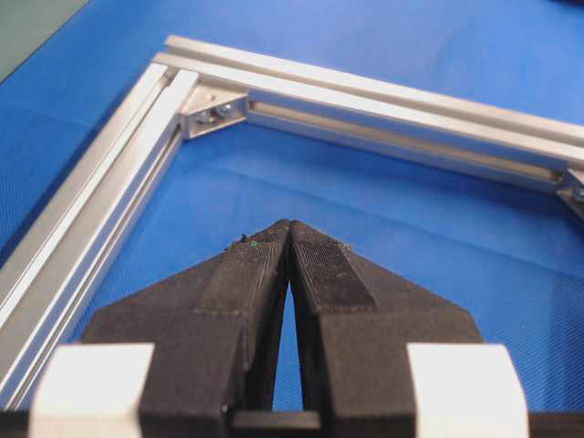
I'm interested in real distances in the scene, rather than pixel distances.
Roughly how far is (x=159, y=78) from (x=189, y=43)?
3.5 centimetres

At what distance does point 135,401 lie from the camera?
0.064m

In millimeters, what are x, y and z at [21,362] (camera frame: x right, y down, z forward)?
(-97, 55, 216)

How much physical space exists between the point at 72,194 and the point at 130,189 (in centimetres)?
2.6

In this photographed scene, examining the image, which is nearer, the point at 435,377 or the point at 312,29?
the point at 435,377

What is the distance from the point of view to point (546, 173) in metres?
0.316

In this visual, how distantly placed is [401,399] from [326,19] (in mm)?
390

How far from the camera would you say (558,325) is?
0.881ft

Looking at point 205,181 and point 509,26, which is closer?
point 205,181

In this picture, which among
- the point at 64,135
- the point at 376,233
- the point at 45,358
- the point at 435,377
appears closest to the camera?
the point at 435,377

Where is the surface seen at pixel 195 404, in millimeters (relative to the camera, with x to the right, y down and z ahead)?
(-9, 21, 64)

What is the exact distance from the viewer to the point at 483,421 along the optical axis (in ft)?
0.205

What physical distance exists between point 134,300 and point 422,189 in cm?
25.4

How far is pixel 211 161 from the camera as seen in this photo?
1.050 feet

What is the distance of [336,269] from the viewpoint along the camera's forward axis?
4.08 inches

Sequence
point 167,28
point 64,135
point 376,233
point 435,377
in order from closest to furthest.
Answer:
point 435,377 < point 376,233 < point 64,135 < point 167,28

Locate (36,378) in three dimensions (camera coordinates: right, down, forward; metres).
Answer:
(-0.098, 0.065, 0.230)

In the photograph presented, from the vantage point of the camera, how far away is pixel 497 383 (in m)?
0.066

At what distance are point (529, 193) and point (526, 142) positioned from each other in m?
0.030

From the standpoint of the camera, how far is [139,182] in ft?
0.942

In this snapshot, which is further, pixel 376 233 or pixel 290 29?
pixel 290 29

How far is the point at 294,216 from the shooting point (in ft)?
0.980

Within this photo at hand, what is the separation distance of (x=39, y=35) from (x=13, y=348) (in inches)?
9.55
